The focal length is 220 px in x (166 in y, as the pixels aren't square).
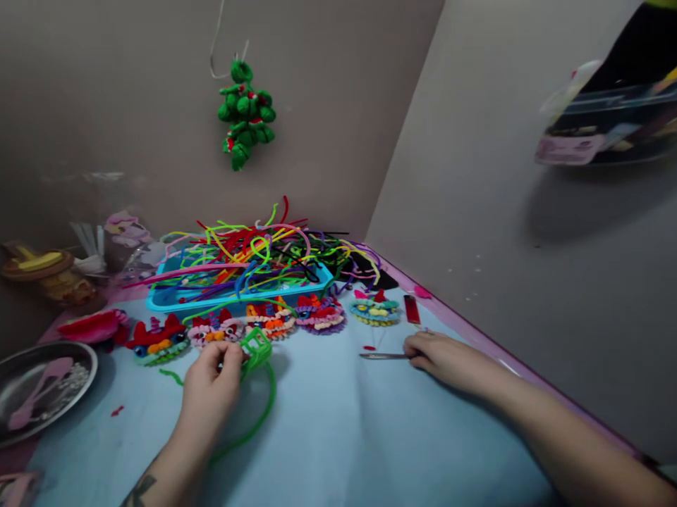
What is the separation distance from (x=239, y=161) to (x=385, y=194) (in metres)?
0.380

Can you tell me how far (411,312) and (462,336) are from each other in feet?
0.293

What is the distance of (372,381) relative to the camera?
13.71 inches

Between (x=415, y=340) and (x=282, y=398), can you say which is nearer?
(x=282, y=398)

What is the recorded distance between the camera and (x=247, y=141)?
1.109 ft

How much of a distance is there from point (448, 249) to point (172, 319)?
21.16 inches

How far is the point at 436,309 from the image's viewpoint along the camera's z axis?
0.524 metres

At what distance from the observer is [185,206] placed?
1.422 ft

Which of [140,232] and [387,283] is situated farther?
[387,283]

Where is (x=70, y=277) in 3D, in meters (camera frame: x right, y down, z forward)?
(-0.479, 0.058, 0.285)

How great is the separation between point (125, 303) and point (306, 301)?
0.384 m

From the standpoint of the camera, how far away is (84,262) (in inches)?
13.96

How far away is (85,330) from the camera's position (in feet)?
0.837

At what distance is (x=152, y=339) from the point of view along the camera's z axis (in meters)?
0.279

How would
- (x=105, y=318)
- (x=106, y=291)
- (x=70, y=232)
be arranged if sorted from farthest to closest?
(x=106, y=291) > (x=70, y=232) > (x=105, y=318)

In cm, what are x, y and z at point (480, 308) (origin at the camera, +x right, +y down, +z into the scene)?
(23.4, 12.8, 47.2)

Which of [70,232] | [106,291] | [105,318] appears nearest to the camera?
[105,318]

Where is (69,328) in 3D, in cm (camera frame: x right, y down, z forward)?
(-41.2, 15.8, 24.5)

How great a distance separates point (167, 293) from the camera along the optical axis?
13.59 inches

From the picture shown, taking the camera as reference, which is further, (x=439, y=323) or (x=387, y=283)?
(x=387, y=283)

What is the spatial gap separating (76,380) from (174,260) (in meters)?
0.314

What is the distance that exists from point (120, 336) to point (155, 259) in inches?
9.32

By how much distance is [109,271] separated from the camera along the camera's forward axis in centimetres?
40.0
